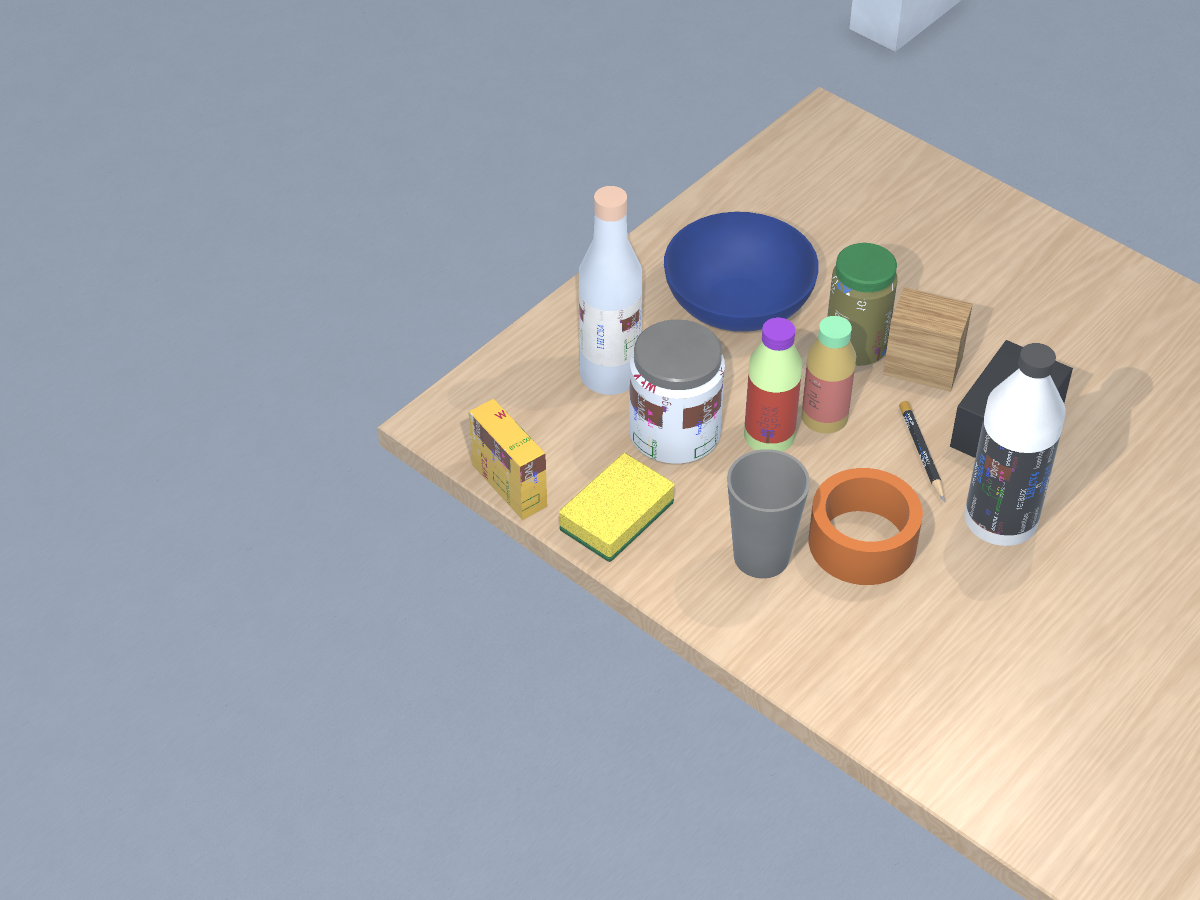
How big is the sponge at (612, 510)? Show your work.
Physical size ≈ 10.0 cm
Opposite edges: (579, 541), (654, 471)
Apparent size = √((654 - 579)² + (541 - 471)²) = 103 px
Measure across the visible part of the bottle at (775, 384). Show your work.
Physical size ≈ 4.7 cm
Opposite edges: (748, 382), (799, 386)
Apparent size = √((799 - 748)² + (386 - 382)²) = 51 px
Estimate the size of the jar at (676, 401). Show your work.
Physical size ≈ 13.7 cm
Opposite edges: (675, 463), (678, 319)
Apparent size = √((678 - 675)² + (463 - 319)²) = 144 px
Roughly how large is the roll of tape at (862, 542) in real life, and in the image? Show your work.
Physical size ≈ 10.9 cm
Opposite edges: (857, 583), (873, 469)
Apparent size = √((873 - 857)² + (583 - 469)²) = 115 px
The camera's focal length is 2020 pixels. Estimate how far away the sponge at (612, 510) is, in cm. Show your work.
Distance from the camera = focal length · physical size / apparent size = 2020 · 10.0 / 103 = 196.1 cm
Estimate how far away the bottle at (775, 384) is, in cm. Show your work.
Distance from the camera = focal length · physical size / apparent size = 2020 · 4.7 / 51 = 186.2 cm
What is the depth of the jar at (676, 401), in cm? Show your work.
Distance from the camera = focal length · physical size / apparent size = 2020 · 13.7 / 144 = 192.2 cm
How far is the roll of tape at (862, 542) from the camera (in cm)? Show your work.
Distance from the camera = focal length · physical size / apparent size = 2020 · 10.9 / 115 = 191.5 cm
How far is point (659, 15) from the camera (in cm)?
369.4
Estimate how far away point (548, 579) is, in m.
2.825
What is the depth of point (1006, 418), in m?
1.755
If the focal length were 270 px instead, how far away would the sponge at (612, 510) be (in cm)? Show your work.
Distance from the camera = focal length · physical size / apparent size = 270 · 10.0 / 103 = 26.2 cm
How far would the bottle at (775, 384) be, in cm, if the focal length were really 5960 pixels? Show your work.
Distance from the camera = focal length · physical size / apparent size = 5960 · 4.7 / 51 = 549.3 cm
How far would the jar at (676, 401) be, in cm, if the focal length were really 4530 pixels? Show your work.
Distance from the camera = focal length · physical size / apparent size = 4530 · 13.7 / 144 = 431.0 cm
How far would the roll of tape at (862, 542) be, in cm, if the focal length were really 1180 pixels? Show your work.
Distance from the camera = focal length · physical size / apparent size = 1180 · 10.9 / 115 = 111.8 cm
